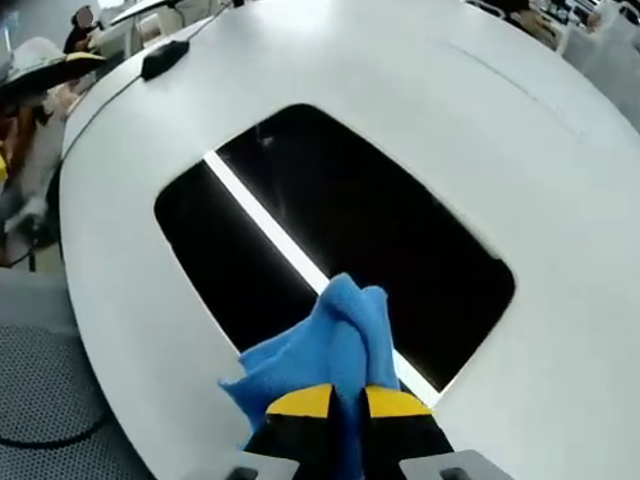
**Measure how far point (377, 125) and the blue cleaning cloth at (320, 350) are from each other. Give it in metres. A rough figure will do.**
0.18

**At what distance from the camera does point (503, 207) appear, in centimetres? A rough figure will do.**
17

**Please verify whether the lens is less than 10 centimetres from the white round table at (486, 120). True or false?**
False

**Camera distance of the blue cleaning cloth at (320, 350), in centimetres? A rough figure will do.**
12

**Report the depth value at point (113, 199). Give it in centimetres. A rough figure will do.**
19

